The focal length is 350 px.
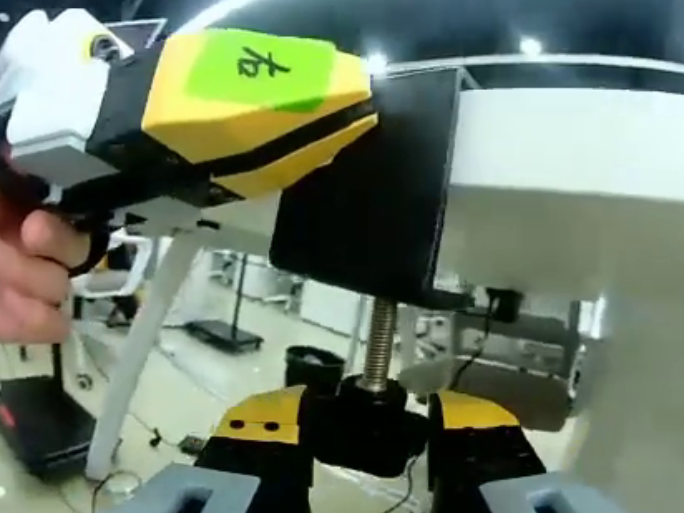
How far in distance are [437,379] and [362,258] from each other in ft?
3.004

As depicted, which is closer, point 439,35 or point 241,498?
point 241,498

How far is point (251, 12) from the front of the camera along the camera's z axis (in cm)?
279.6

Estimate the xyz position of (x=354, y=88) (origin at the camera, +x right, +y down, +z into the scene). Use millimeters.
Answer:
(2, -35, 68)

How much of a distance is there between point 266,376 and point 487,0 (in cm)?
307.3

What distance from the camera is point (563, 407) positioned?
74.9 centimetres

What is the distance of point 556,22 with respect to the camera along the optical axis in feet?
6.488

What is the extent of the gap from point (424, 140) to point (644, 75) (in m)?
3.578

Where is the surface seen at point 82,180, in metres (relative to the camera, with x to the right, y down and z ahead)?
(-0.079, -0.020, 0.082)

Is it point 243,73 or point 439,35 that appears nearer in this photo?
point 243,73

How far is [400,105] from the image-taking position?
7.5 centimetres

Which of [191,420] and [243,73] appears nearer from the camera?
[243,73]

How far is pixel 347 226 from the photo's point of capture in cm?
8.3

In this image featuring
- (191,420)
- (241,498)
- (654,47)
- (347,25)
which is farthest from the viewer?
(347,25)

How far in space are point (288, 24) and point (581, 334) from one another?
11.631ft

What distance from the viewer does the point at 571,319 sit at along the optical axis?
100.2cm

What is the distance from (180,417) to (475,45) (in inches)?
136.79

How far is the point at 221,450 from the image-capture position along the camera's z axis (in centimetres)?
7.2

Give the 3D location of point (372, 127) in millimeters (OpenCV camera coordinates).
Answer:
(7, -31, 79)

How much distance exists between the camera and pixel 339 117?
0.073 meters

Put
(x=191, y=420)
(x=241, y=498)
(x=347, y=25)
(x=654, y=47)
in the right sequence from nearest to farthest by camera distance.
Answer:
1. (x=241, y=498)
2. (x=191, y=420)
3. (x=654, y=47)
4. (x=347, y=25)

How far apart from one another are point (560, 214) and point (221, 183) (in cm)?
8.7

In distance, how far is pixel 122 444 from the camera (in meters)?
0.802
